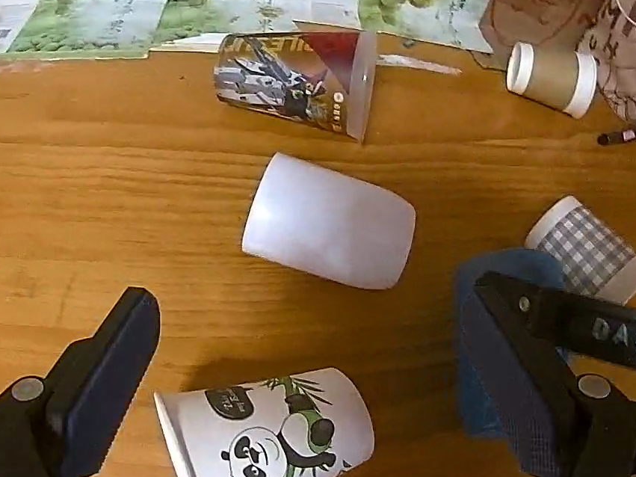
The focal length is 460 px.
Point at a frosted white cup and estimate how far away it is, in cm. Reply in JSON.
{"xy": [326, 220], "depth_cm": 24.1}
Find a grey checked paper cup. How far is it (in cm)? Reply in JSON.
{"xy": [589, 250], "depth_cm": 25.1}
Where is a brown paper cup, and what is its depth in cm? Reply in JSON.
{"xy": [551, 80], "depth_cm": 39.9}
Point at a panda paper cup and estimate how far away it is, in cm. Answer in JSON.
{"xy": [263, 445], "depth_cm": 15.5}
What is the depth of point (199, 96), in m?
0.366
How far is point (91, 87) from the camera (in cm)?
35.5
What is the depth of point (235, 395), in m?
0.174
